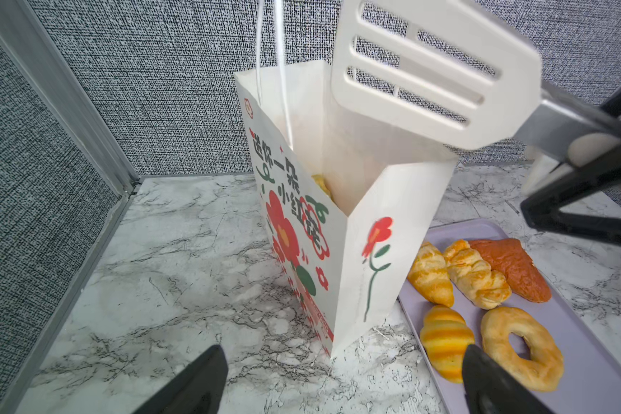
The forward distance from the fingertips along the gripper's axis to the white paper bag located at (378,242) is 10.9 cm.
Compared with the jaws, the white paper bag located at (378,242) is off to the right.
